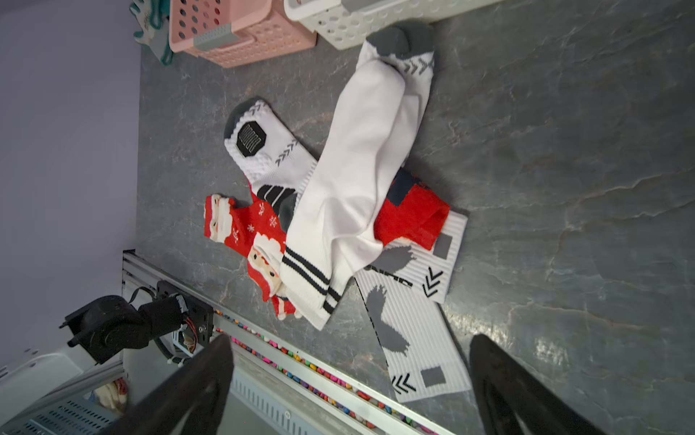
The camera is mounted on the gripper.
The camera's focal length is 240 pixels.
Shift the hand to face the pink basket @ column 252, row 21: how much over and up or down? Round it.
10 cm to the left, then 14 cm up
Shift the hand to face the white basket @ column 324, row 17: how much over and up or down? Round it.
3 cm to the left, then 14 cm up
If the gripper moves 40 cm in the direction it points, is it still short of the white basket @ column 324, row 17, or not? True or false?
false
How far does the TCP still need to travel forward to reach the level of the pink basket @ column 252, row 21? Round it.
25 cm
